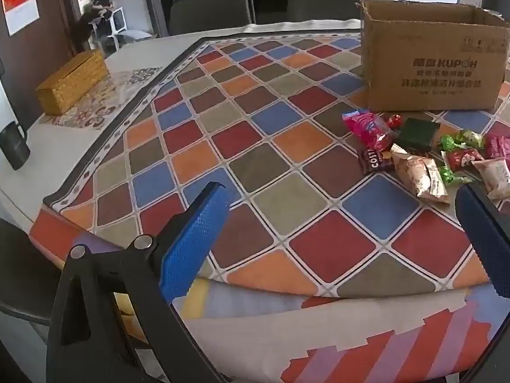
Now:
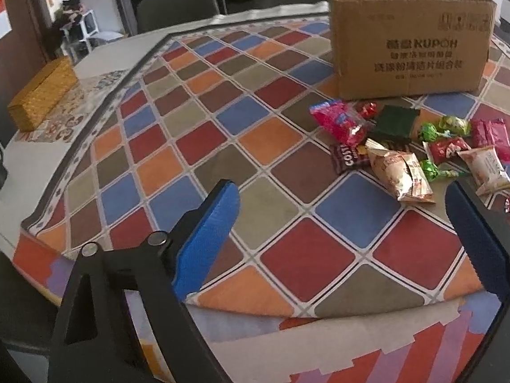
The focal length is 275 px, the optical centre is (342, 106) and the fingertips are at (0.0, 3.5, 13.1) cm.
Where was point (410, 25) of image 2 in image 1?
[435, 46]
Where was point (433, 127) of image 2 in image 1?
[451, 139]
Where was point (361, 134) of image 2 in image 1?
[387, 141]
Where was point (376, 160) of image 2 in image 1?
[399, 163]
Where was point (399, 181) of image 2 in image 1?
[419, 180]
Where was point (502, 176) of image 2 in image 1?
out of view
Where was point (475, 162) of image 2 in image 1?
[487, 171]
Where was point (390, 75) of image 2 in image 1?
[415, 90]
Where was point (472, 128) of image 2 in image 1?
[486, 142]
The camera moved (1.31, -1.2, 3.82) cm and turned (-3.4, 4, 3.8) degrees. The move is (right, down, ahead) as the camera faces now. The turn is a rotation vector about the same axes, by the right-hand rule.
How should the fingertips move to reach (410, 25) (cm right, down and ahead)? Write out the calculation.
Same point in image 1: (435, 46)
Lens distortion: small
With the camera's turn undone = (435, 46) rotated by (3.4, -4, -3.8) degrees = (411, 25)
Parallax in x = 411 - 410 = 1 px, too small to triangulate
Estimated depth ≈ 32.9 cm
Right of the camera ≈ 8.6 cm
Down from the camera ≈ -10.2 cm
Offset = (right, down, depth) - fingertips = (8.6, -10.2, 32.9) - (0.0, 3.5, 13.1) = (8.6, -13.7, 19.8) cm
Would the fingertips close on that exact spot? no
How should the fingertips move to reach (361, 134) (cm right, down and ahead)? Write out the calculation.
Same point in image 1: (387, 141)
Lens distortion: too large to triangulate
Estimated depth ≈ 32.5 cm
Right of the camera = (x - centre x) × depth / focal length = (361 - 342) × 32.5 / 275 = 2.2 cm
Down from the camera = (y - centre y) × depth / focal length = (134 - 106) × 32.5 / 275 = 3.3 cm
Offset = (right, down, depth) - fingertips = (2.2, 3.3, 32.5) - (0.0, 3.5, 13.1) = (2.2, -0.2, 19.4) cm
Would the fingertips close on that exact spot? no
